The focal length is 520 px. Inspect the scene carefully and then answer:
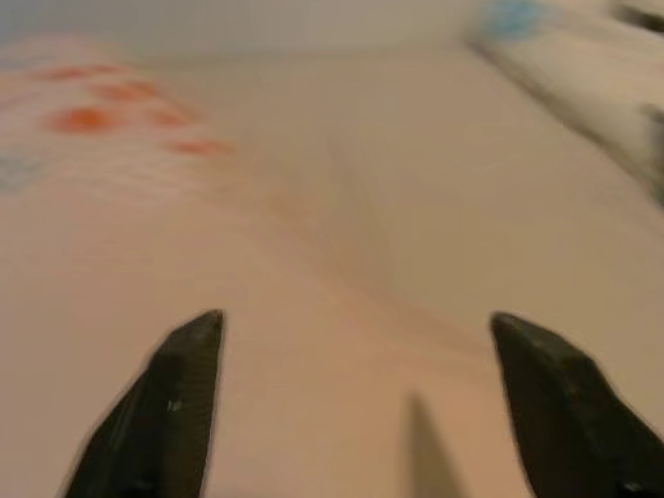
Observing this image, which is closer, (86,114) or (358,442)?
(358,442)

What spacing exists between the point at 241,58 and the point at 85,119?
2.298 feet

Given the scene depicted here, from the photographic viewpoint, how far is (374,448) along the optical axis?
14.1 cm

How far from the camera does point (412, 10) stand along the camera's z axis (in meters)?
0.928

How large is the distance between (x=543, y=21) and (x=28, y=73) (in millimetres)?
837

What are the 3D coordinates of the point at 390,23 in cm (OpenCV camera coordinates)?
(10.4, -40.0, 93.1)

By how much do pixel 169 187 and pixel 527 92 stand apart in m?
0.819

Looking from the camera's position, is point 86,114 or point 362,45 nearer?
point 86,114

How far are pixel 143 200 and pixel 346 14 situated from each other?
31.57 inches

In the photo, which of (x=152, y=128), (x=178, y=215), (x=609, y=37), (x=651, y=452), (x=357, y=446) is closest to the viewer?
(x=651, y=452)

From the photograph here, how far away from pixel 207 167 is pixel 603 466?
8.58 inches

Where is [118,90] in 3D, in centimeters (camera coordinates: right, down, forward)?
(-12.9, -9.6, 31.0)

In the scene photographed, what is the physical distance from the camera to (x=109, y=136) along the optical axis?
0.840ft

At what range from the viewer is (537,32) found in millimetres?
892

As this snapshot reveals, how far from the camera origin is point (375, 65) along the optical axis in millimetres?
929

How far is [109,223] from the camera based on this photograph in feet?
0.664

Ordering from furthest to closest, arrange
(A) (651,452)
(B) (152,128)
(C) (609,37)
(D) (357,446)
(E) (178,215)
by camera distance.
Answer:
(C) (609,37) > (B) (152,128) > (E) (178,215) > (D) (357,446) > (A) (651,452)

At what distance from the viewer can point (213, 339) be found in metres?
0.098

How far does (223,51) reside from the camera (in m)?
0.907

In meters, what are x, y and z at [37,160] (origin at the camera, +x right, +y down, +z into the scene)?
(-0.140, -0.042, 0.241)

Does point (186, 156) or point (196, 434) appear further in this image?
point (186, 156)

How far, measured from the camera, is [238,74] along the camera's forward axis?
890 millimetres
